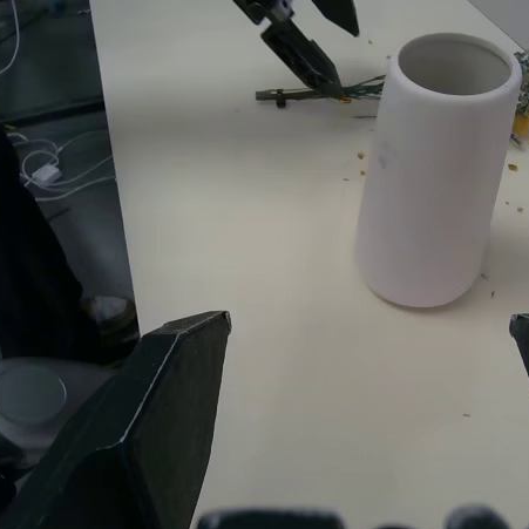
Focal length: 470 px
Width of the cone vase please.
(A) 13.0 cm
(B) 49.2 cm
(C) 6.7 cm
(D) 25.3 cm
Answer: (C)
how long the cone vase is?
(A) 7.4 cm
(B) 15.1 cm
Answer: (B)
